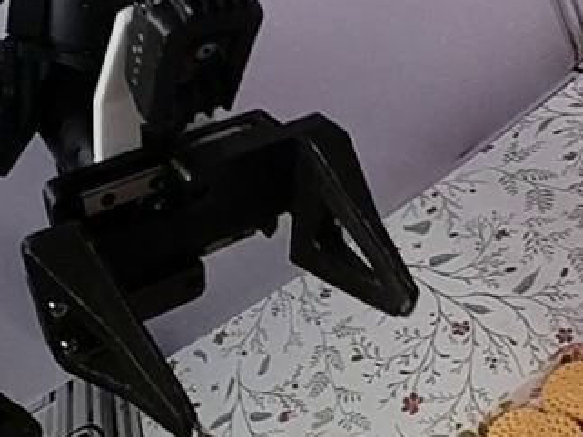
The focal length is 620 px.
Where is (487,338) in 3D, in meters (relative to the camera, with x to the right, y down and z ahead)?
(0.156, 0.096, 0.470)

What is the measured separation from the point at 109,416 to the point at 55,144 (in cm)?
44.4

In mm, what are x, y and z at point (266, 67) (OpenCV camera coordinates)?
(-25, -156, 630)

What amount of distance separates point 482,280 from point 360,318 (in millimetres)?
117

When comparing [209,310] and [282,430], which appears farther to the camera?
[209,310]

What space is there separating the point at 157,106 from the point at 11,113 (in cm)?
12.3

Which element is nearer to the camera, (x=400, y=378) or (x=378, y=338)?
(x=400, y=378)

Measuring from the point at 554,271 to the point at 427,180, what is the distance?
0.927 feet

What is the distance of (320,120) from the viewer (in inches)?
9.86

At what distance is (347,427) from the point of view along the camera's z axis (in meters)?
0.48

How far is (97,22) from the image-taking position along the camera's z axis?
0.25m

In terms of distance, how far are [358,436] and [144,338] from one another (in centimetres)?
32.7

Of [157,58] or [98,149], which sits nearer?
[157,58]

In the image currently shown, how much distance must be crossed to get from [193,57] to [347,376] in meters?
0.39

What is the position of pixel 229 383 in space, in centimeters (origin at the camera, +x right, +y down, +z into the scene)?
(-5.7, 16.0, 58.3)

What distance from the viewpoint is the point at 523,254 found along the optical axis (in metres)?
0.51

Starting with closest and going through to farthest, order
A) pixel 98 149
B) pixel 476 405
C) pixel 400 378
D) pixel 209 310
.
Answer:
pixel 98 149, pixel 476 405, pixel 400 378, pixel 209 310

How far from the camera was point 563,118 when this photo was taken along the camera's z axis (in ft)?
2.02

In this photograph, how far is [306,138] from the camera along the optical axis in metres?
0.24

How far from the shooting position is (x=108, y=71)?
0.650ft

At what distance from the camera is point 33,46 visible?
0.26 metres

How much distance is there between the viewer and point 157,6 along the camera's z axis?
0.17 metres

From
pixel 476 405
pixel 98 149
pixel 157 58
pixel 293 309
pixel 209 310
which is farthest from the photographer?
pixel 209 310
